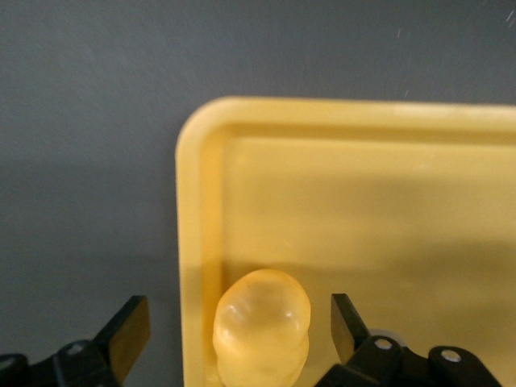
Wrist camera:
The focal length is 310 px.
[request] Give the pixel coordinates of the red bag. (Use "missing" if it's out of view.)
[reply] missing
